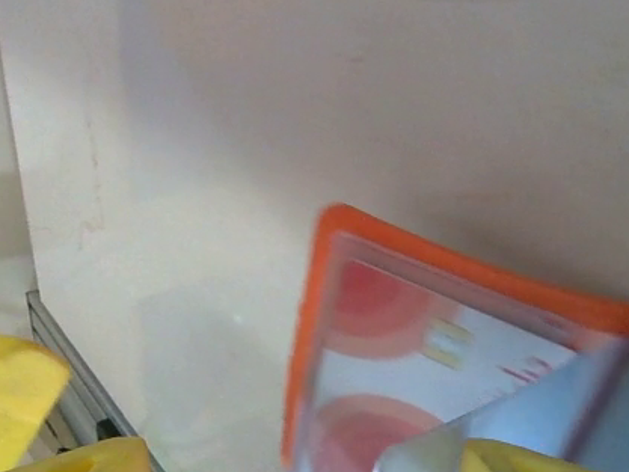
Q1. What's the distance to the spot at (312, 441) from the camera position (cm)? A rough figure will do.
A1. About 17 centimeters.

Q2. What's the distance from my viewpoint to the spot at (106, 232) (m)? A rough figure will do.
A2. The depth is 0.37 meters.

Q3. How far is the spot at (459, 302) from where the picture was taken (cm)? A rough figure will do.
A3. I'd say 13 centimeters.

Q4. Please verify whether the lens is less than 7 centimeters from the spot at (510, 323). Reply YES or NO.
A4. NO

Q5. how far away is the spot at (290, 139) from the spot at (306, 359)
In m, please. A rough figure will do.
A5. roughly 0.08 meters

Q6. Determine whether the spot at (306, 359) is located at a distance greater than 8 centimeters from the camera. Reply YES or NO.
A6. YES

